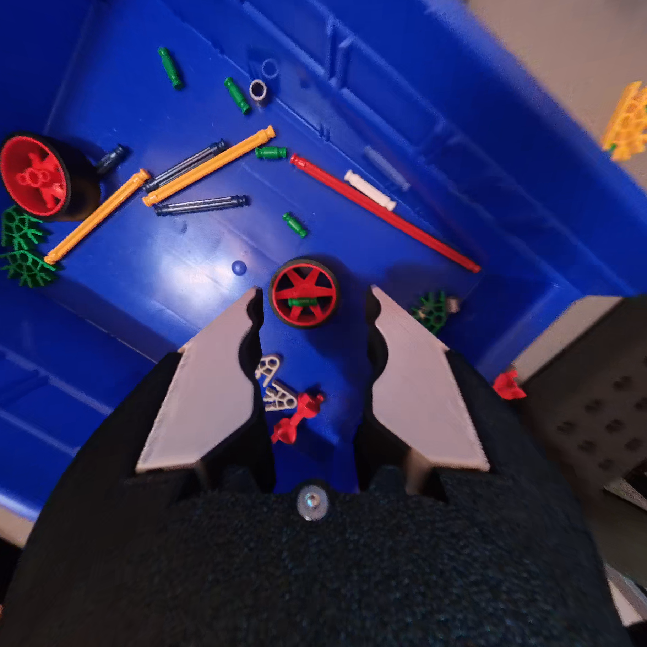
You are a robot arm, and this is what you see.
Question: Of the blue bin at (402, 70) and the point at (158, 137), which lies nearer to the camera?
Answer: blue bin at (402, 70)

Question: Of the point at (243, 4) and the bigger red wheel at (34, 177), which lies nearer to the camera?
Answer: point at (243, 4)

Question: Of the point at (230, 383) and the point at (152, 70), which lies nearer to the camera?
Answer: point at (230, 383)

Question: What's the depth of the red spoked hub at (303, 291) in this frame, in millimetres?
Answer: 164

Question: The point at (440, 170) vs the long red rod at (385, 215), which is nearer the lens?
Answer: point at (440, 170)

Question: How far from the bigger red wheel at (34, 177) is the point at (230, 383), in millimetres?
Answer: 175

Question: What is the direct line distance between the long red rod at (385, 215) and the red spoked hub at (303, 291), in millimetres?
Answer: 65

